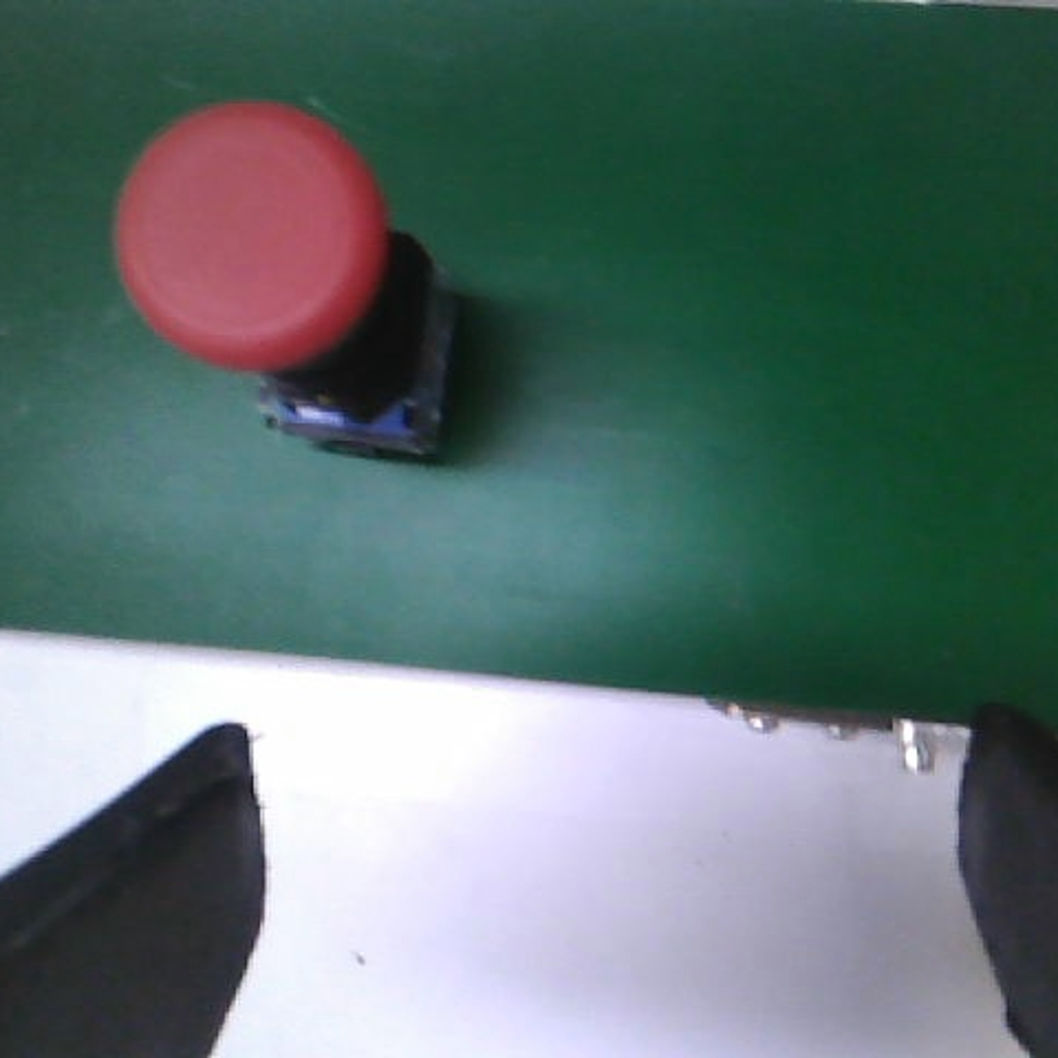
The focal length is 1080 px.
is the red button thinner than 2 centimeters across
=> No
